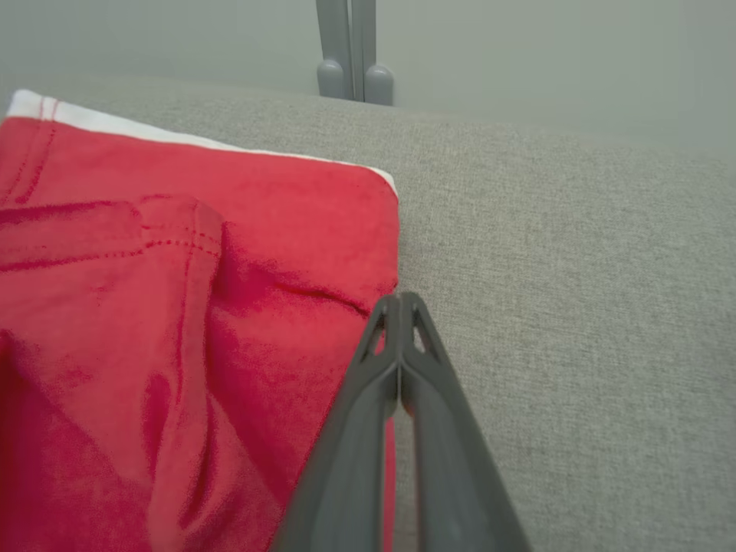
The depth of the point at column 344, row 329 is 12.1 cm.
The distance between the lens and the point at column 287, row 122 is 24.5 cm.
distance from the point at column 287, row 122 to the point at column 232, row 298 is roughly 16.3 cm
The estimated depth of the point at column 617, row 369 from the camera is 14.9 cm.
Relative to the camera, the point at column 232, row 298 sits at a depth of 12.2 cm.
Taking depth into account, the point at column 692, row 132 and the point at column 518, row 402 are 56.8 cm apart.
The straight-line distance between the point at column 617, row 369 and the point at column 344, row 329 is 11.4 cm.
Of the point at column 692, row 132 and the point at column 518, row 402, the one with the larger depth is the point at column 692, row 132.
